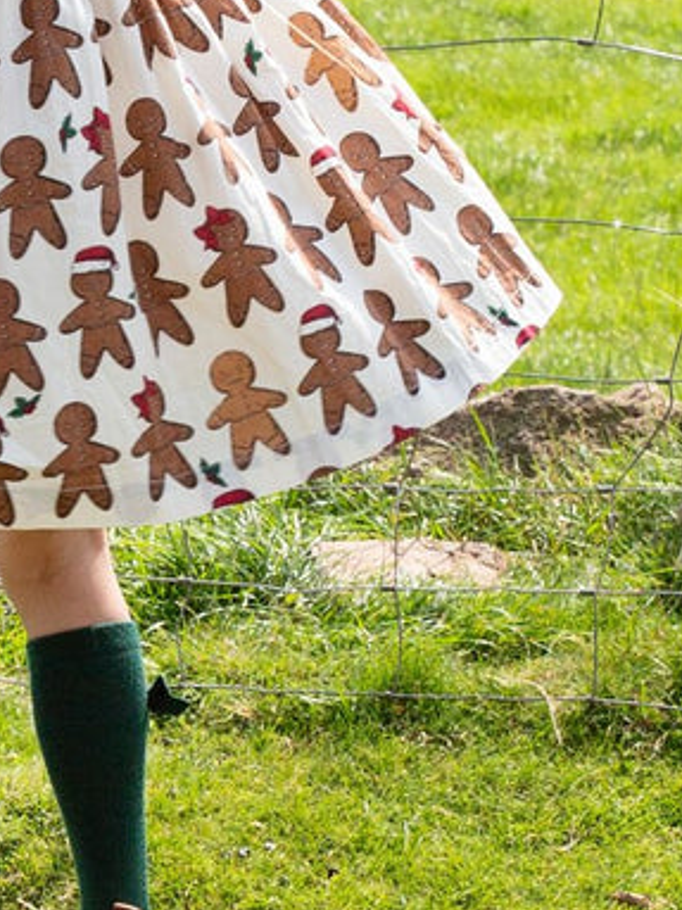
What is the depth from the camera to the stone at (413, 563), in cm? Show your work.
Opposite edges: (313, 566), (514, 564)
Real size across the view ≈ 32.5 cm
Apparent size = sqrt((514 - 313)^2 + (566 - 564)^2) = 201 px
Focal length ≈ 2560 px
Depth = focal length * real size / apparent size = 2560 * 32.5 / 201 = 413.9 cm
